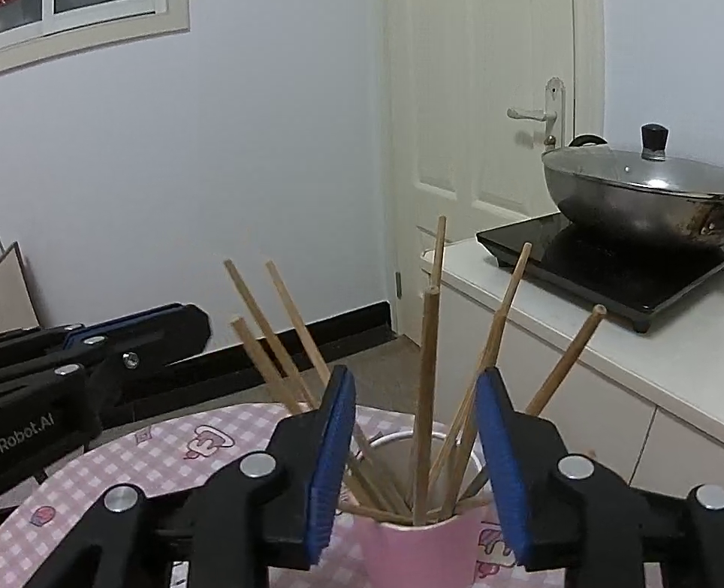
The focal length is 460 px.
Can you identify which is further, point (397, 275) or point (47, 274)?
point (397, 275)

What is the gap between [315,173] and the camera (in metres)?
1.654

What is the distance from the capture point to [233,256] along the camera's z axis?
1.640 meters

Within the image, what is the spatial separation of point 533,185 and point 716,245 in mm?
668

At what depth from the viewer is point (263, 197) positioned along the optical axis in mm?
1608

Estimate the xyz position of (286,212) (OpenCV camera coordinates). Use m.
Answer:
(-0.278, -0.295, 1.664)

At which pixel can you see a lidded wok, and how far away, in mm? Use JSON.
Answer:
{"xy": [639, 195], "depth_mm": 427}

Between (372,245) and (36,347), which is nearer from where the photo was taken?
(36,347)

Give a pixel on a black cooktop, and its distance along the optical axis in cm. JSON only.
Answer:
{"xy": [616, 263], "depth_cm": 49.2}

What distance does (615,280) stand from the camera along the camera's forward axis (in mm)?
456

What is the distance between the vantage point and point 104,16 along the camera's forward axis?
119.5cm

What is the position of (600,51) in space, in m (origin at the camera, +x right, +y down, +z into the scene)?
(0.472, -0.488, 0.752)

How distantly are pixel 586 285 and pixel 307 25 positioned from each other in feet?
4.641

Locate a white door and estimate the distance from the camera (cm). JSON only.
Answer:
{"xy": [481, 75], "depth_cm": 110.8}

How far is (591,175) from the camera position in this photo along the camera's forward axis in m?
0.501

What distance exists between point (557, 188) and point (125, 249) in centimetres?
140.7

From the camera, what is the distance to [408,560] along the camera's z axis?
236mm

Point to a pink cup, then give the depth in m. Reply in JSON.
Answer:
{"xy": [421, 556], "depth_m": 0.232}

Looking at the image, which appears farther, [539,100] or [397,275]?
[397,275]

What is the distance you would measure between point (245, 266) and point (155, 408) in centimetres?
64.7

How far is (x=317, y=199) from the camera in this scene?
169.7 cm
